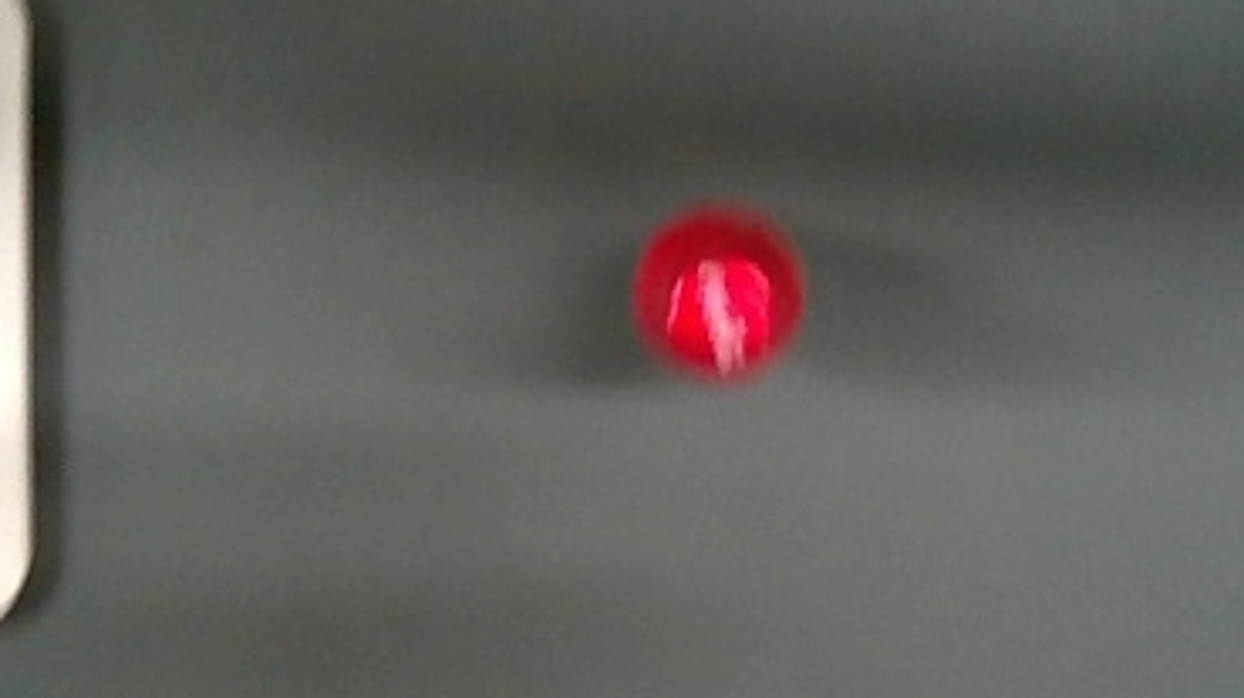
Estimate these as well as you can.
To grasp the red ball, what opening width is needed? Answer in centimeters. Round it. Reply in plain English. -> I'd estimate 5 cm.
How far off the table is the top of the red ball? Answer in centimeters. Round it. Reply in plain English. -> Its top is 9 cm up.
